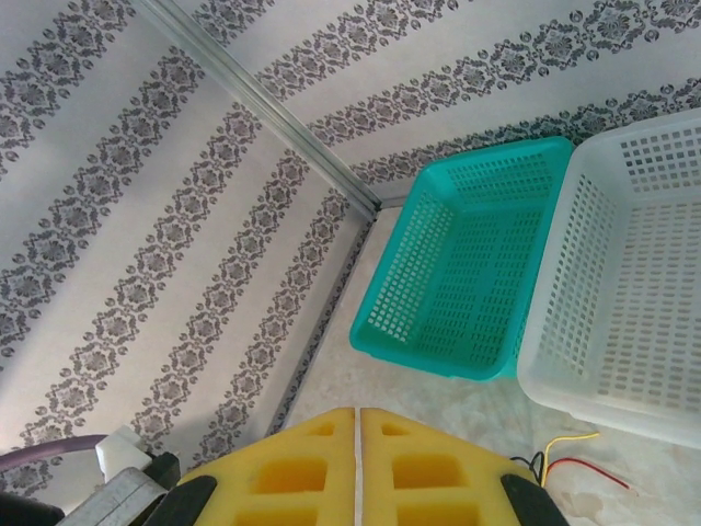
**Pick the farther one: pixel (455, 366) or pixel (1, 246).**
pixel (1, 246)

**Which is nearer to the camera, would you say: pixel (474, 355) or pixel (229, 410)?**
pixel (474, 355)

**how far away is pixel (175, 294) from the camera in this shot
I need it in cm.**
about 74.8 centimetres

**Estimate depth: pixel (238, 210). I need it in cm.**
about 82.1 centimetres

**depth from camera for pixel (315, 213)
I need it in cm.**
about 94.0 centimetres

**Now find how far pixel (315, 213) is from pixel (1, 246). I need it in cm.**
about 54.5 centimetres

